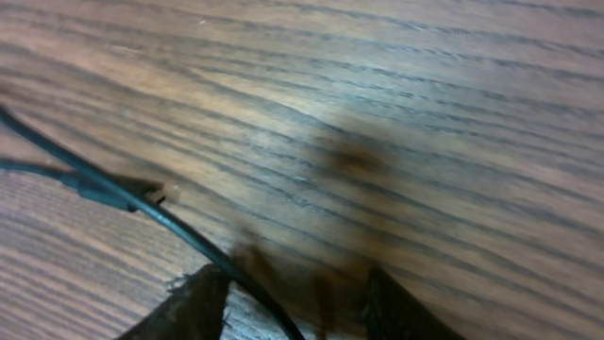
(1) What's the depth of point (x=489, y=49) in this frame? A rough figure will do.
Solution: ~0.09 meters.
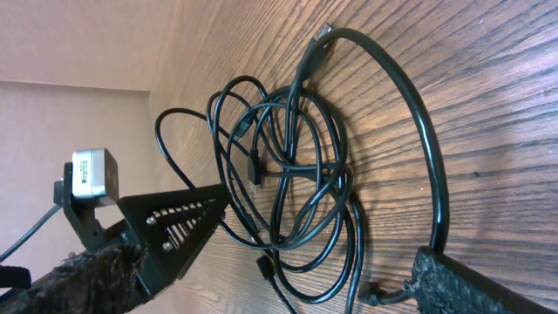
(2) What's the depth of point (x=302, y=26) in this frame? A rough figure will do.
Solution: ~0.21 meters.
